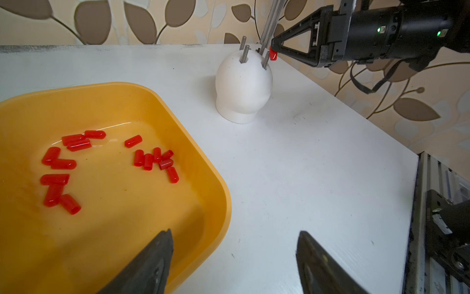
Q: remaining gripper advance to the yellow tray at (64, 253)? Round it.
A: 3 cm
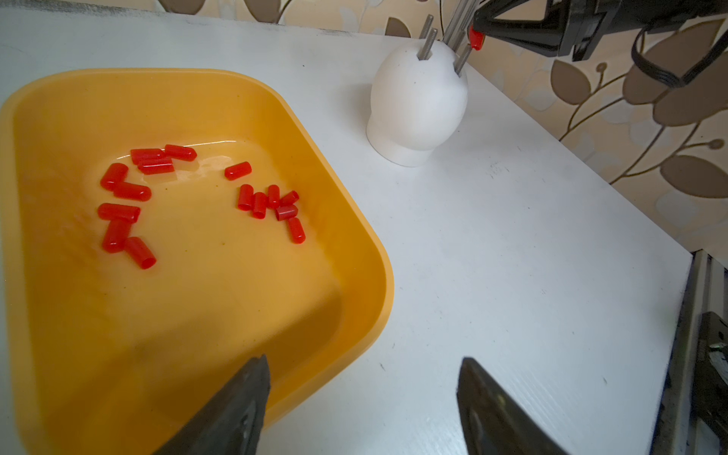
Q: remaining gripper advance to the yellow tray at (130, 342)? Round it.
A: 5 cm
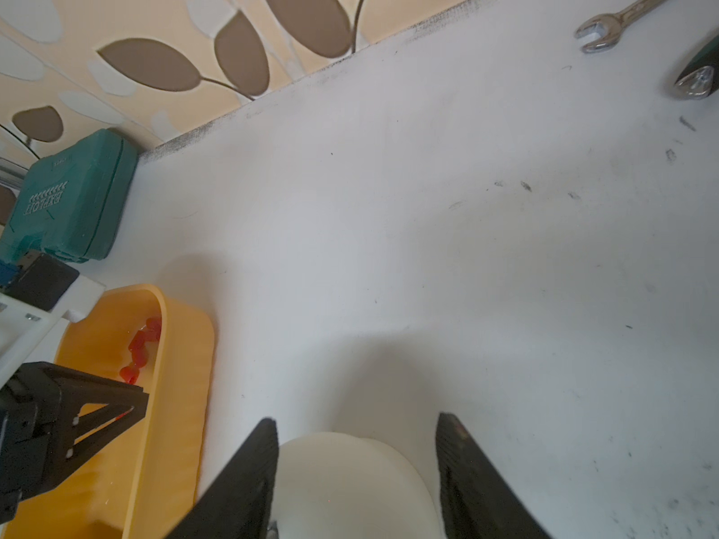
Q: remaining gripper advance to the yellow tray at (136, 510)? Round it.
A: 5 cm
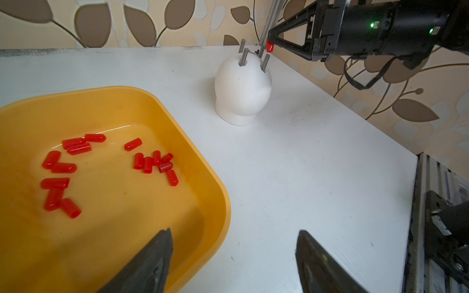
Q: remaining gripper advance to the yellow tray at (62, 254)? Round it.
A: 3 cm
